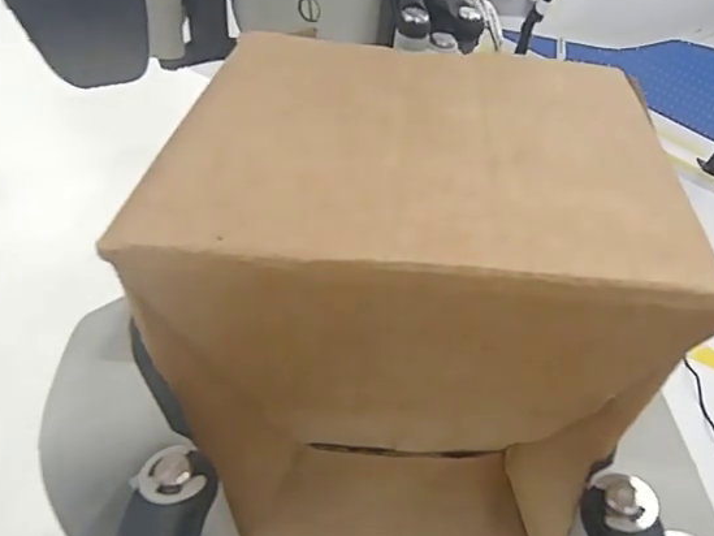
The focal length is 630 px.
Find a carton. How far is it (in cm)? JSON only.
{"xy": [411, 193], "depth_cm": 8.2}
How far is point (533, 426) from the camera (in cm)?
10.0
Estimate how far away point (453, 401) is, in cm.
9.4
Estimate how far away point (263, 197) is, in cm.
7.8
